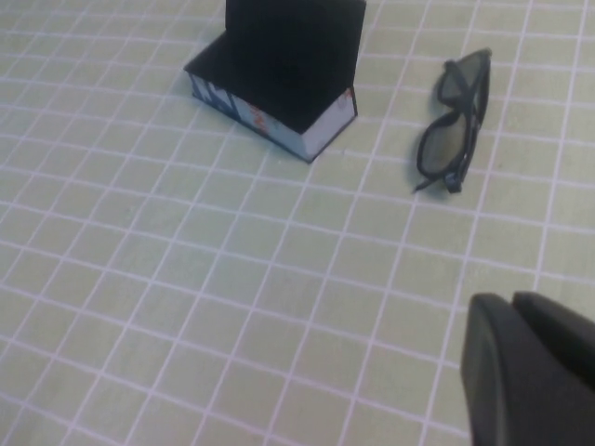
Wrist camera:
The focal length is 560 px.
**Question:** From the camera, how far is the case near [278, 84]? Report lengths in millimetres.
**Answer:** It's 505 millimetres away.

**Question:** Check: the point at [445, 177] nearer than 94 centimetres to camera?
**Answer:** Yes

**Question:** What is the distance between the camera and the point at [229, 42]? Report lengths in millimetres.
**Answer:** About 552 millimetres from the camera.

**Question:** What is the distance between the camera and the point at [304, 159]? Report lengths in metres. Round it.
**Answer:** 0.50 metres or so.

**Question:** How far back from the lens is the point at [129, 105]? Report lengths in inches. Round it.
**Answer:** Somewhere near 24 inches.

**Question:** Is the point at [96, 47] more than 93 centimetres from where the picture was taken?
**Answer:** No

